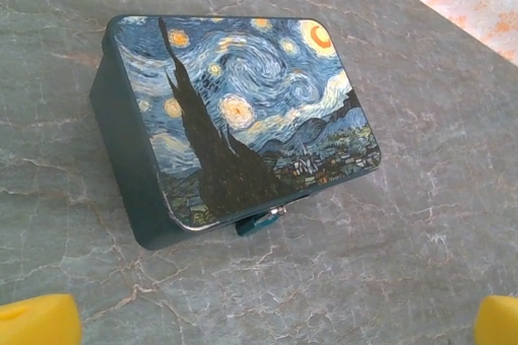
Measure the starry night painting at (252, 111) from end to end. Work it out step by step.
Real size: about 12.3 cm
Endpoints: (223, 18), (279, 197)
Apparent size = sqrt((279 - 223)^2 + (197 - 18)^2) = 188 px
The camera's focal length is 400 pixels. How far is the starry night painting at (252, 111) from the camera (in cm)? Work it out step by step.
Distance from the camera = focal length * real size / apparent size = 400 * 12.3 / 188 = 26.2 cm
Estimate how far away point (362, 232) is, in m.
0.366
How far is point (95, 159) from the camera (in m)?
0.261
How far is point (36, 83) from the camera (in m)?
0.257
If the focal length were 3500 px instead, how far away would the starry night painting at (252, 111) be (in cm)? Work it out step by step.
Distance from the camera = focal length * real size / apparent size = 3500 * 12.3 / 188 = 229.0 cm
